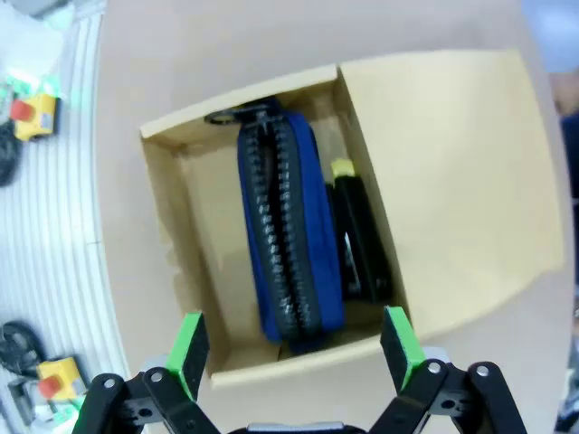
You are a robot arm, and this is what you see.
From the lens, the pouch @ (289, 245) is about 24.3 cm away.
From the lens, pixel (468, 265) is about 24.9 cm away.
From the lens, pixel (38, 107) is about 44.7 cm away.
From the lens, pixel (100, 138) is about 35.5 cm away.
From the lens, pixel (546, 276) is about 31.5 cm away.
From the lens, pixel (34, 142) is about 50.5 cm away.
